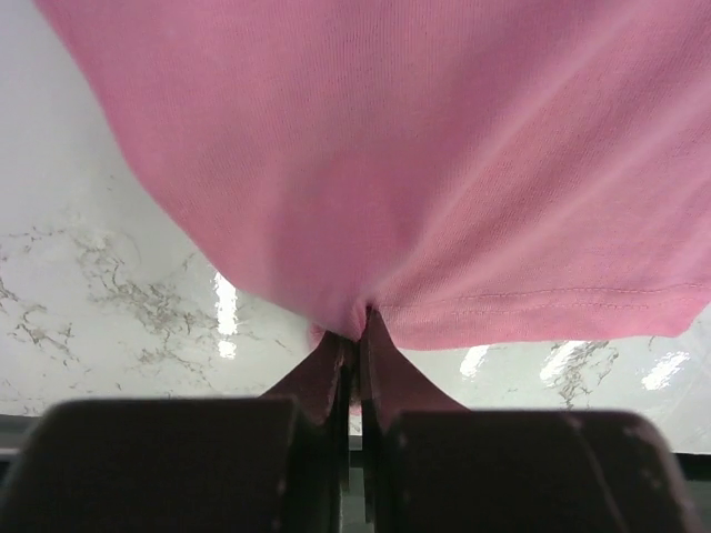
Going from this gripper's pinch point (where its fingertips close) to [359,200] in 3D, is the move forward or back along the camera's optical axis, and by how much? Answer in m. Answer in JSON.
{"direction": "back", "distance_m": 0.031}

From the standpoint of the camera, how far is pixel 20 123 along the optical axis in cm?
10.1

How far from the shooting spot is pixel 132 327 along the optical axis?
0.149m

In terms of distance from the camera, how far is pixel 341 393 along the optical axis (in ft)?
0.281

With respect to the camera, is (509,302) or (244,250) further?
(509,302)

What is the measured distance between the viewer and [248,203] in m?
0.118

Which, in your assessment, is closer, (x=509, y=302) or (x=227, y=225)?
(x=227, y=225)

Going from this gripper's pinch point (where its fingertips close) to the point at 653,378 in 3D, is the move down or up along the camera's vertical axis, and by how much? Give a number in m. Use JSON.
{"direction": "down", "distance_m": 0.029}

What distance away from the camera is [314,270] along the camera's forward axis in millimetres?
132

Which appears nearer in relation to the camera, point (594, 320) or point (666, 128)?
point (666, 128)

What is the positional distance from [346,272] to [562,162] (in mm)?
67

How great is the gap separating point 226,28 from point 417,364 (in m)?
0.130

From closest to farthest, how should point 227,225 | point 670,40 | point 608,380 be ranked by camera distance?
point 670,40 < point 227,225 < point 608,380

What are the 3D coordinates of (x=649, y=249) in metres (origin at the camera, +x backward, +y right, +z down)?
(-0.133, 0.089, -0.006)

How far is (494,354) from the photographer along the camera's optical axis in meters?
0.170

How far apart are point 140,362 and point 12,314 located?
0.140ft

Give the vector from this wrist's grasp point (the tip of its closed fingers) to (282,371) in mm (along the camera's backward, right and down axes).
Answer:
(-20, -29, 22)

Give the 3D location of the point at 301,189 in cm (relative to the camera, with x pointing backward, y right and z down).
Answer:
(-11.6, -1.6, -2.1)

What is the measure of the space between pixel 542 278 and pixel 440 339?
4.1cm

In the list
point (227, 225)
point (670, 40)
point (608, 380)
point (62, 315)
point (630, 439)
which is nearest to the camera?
point (630, 439)

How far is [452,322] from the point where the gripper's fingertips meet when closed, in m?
0.034

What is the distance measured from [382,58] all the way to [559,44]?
38 mm

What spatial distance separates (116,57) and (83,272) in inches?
2.74

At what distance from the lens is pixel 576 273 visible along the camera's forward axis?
14.1cm

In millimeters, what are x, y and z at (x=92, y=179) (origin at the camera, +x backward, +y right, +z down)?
(-111, -69, -23)

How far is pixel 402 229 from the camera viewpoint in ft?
0.405

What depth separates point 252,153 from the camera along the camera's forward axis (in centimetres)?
10.9
